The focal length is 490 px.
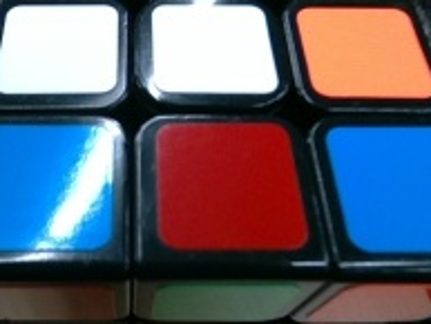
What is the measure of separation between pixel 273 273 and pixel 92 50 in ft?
0.106

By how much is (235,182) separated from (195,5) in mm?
25

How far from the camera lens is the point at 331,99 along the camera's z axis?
0.057m

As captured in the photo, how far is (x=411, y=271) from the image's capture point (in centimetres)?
5.0

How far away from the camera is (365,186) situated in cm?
5.2

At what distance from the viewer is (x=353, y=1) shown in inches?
2.55

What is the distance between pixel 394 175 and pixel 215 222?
0.062 feet

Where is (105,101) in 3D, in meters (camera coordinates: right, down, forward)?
(-0.012, -0.007, 0.053)

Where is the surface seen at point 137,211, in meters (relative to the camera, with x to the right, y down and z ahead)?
(-0.008, 0.005, 0.048)

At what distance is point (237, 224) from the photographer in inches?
1.93

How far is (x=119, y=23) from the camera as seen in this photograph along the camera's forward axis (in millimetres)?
59

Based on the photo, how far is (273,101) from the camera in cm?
5.7

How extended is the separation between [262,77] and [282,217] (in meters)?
0.017

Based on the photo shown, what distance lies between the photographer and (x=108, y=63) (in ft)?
0.183

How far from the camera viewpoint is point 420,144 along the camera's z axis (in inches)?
2.15

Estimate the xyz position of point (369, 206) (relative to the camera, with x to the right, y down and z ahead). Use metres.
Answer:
(0.015, 0.004, 0.051)
